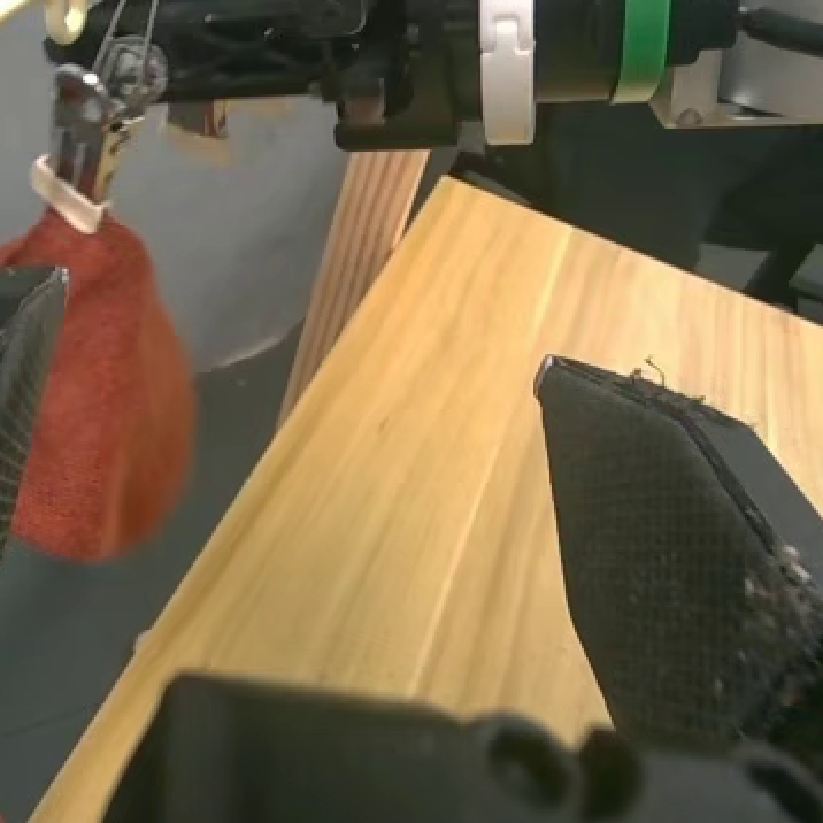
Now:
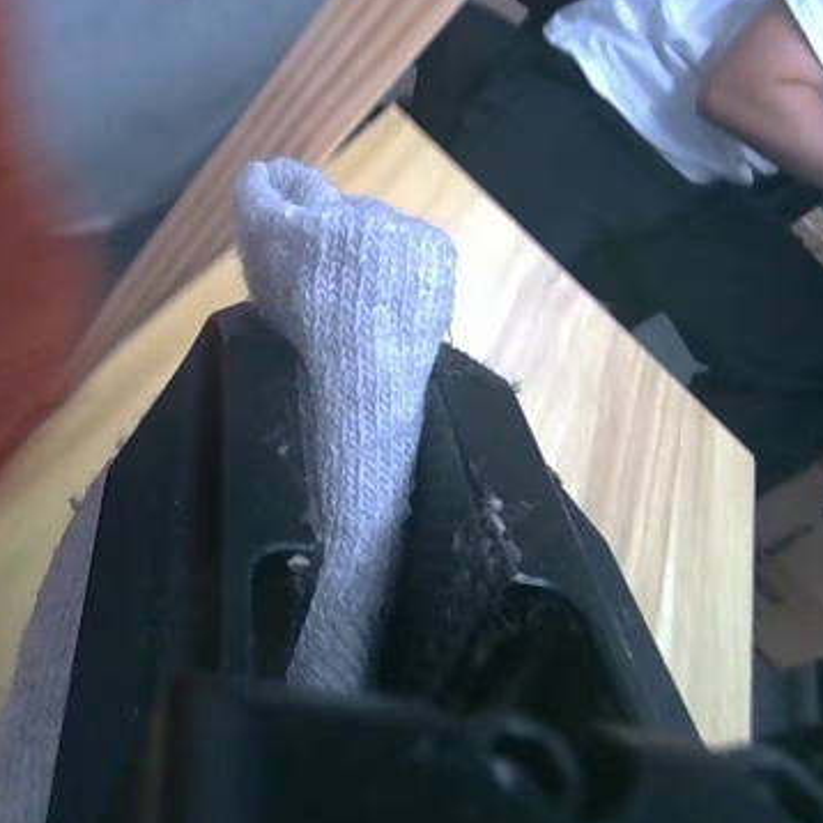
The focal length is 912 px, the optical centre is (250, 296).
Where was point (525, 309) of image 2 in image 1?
[599, 288]
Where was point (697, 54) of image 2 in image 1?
hidden
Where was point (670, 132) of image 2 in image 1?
hidden
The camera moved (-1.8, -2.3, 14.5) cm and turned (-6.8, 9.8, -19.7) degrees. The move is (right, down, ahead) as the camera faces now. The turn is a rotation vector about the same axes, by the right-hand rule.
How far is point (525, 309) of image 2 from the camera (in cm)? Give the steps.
Match in image 1: (599, 288)
Lens distortion: small
Corrected for the turn = (599, 288) rotated by (6.8, -9.8, 19.7) degrees = (434, 271)
Parallax in x = 434 - 525 = -91 px
Pixels from centre = 434 - 250 = 184 px
Depth = (focal length * move right - pixels from centre * move ahead) / parallax = (912 * (-1.8) - 184 * 14.5) / (-91) = (-1641.6 - 2668) / (-91) = -4309.6 / (-91) = 47.4 cm
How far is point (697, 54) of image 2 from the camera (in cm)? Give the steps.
Match in image 1: hidden, so can't triangulate
Estimated depth ≈ 94.8 cm
